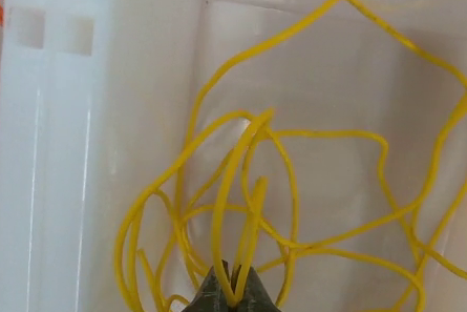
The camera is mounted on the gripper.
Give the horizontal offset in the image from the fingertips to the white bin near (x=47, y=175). left by 3.6cm
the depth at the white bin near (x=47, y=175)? 8.8cm
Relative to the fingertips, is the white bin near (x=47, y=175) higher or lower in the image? higher
